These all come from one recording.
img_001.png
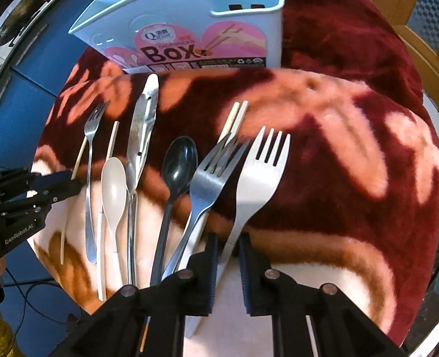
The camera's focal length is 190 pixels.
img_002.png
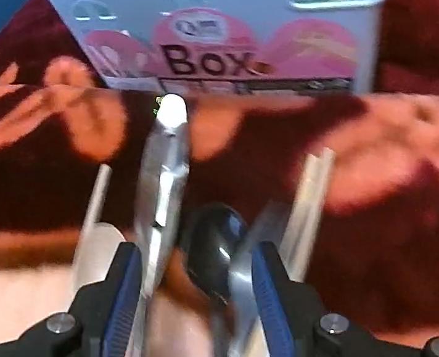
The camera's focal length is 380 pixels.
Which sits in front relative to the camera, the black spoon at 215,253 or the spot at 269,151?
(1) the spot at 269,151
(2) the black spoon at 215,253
2
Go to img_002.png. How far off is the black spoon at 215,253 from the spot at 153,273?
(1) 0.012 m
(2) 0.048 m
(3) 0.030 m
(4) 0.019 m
3
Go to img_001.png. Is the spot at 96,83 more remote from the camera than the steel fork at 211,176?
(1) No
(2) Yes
2
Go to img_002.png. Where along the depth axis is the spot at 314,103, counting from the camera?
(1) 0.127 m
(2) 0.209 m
2
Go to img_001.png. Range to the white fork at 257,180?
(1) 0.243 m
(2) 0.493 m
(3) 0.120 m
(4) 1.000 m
3
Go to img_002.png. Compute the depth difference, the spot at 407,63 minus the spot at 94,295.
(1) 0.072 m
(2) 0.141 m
2
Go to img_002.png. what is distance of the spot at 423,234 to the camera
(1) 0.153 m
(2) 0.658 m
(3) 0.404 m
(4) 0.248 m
1
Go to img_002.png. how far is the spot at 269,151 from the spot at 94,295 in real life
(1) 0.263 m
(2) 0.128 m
2
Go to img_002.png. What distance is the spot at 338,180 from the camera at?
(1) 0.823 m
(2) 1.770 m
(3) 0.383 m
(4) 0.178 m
4
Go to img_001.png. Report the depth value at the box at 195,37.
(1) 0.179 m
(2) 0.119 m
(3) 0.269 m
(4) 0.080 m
2
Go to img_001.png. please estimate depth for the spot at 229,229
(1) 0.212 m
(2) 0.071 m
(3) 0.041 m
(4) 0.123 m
4
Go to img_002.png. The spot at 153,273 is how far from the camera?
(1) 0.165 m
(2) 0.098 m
1
